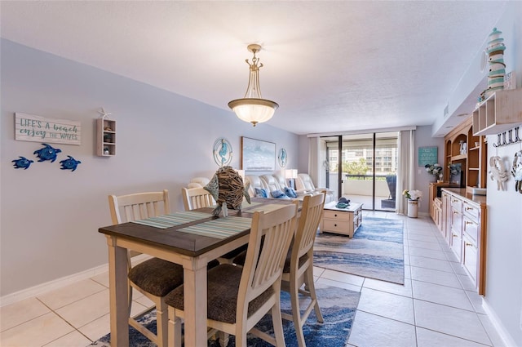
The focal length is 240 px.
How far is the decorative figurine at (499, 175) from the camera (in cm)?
175.8
